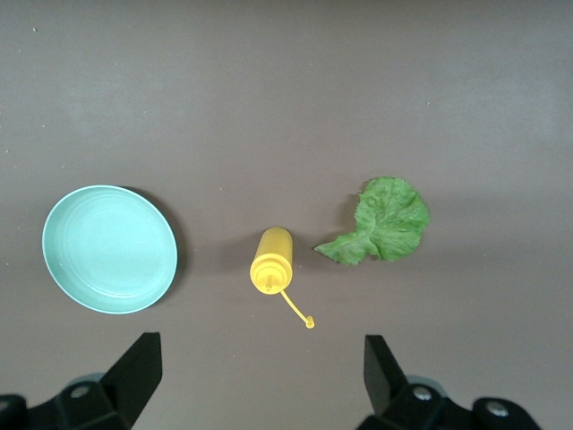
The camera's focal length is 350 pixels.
The horizontal direction the yellow squeeze bottle must move in the image to reach the green lettuce leaf is right.
On the horizontal axis of the image, the mint-green plate at pixel (x=108, y=242) is positioned relative to the gripper on the left.
